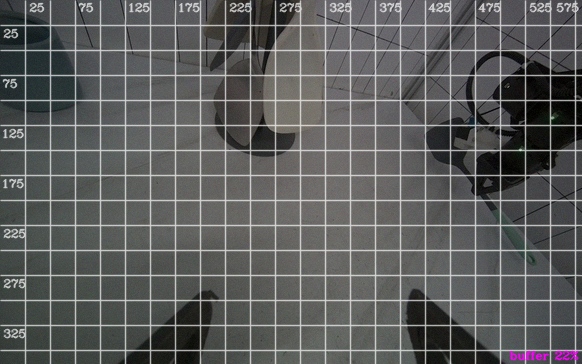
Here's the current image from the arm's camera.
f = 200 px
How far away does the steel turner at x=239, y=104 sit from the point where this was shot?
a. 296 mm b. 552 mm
a.

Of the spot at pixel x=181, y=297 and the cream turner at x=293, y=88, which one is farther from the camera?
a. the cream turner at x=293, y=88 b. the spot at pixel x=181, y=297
a.

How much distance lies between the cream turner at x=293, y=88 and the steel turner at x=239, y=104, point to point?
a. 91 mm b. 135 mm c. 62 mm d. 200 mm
a.

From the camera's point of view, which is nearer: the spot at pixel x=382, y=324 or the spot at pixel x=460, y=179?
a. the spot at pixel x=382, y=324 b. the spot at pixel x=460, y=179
a.

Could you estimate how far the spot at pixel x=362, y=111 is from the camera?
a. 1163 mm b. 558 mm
b.

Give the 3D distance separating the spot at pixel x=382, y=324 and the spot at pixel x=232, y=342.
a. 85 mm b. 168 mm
b.

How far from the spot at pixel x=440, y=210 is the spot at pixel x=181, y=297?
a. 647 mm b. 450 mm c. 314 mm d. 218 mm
b.

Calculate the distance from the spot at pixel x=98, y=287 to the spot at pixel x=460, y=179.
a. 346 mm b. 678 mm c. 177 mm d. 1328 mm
b.

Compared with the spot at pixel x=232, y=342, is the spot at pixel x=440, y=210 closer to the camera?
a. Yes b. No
b.

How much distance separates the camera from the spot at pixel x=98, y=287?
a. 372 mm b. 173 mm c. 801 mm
b.

